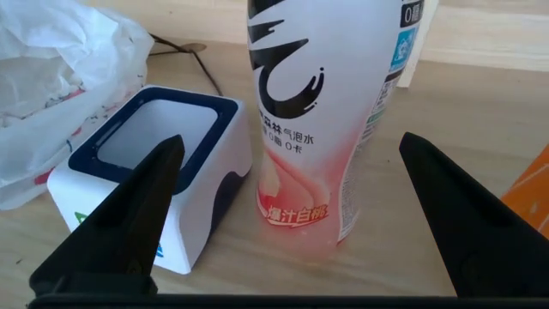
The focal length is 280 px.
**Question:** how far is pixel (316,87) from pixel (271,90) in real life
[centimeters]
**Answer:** Around 2.0 cm.

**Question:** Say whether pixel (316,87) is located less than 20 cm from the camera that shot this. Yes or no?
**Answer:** Yes

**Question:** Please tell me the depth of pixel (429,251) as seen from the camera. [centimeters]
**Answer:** That's 19.7 cm.

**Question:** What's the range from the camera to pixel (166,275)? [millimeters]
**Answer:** Approximately 183 mm.

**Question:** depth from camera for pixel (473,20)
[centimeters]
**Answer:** Roughly 36.7 cm from the viewpoint.

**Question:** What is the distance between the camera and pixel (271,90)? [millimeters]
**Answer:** 110 mm or so.

